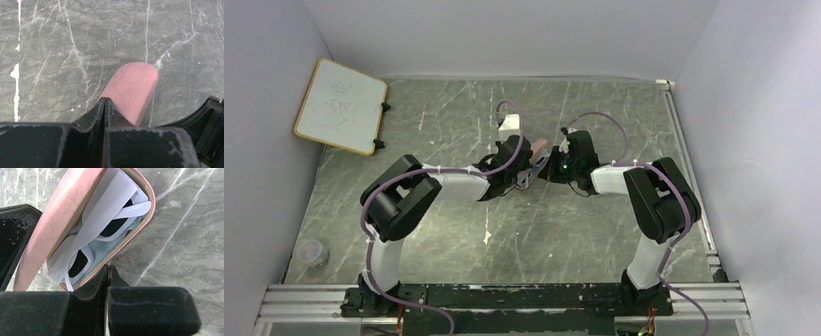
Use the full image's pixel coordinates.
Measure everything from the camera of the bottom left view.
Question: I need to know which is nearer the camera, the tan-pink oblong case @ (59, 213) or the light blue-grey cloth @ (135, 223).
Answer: tan-pink oblong case

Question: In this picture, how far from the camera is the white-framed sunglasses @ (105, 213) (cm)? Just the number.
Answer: 11.3

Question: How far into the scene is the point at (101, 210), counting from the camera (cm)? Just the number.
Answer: 11.2

